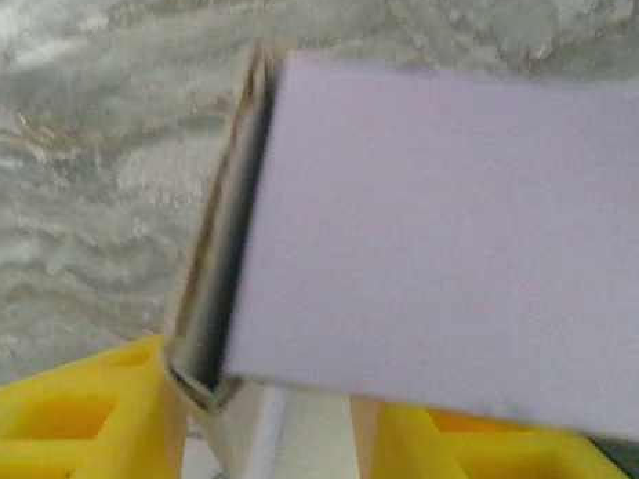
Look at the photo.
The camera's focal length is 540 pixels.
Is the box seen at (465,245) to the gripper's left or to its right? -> right
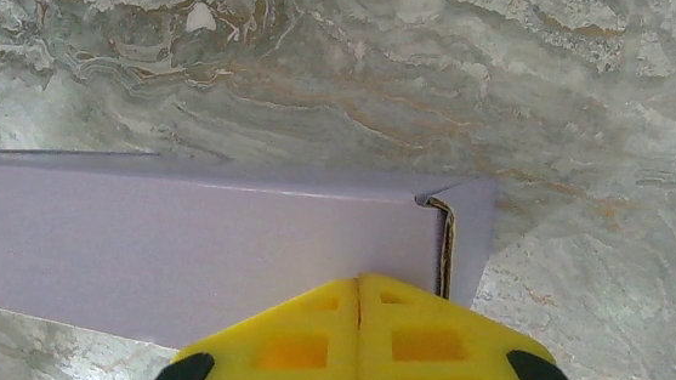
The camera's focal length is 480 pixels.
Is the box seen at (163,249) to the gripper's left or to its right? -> left
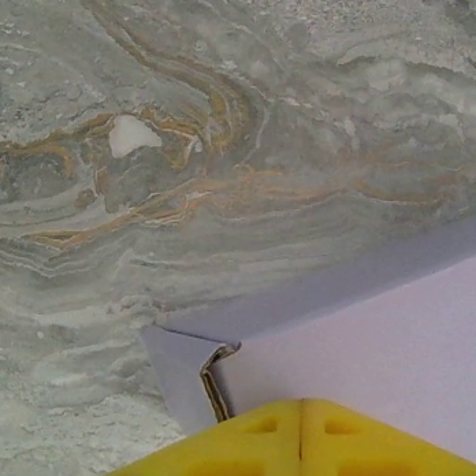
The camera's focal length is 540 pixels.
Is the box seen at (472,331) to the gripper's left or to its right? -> right
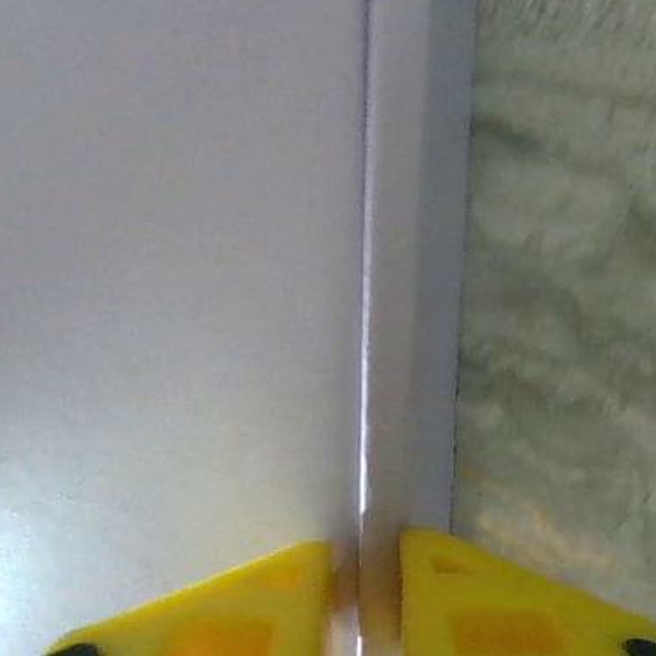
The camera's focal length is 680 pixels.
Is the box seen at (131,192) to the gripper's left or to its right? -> left
